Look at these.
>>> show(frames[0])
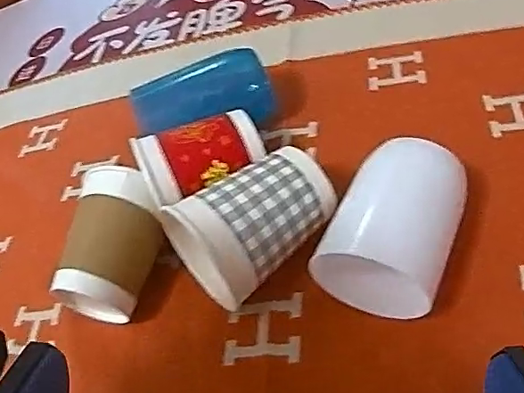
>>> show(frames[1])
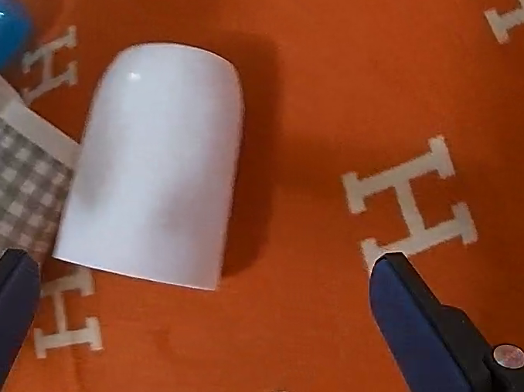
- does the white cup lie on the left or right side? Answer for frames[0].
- right
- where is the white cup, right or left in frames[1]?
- left
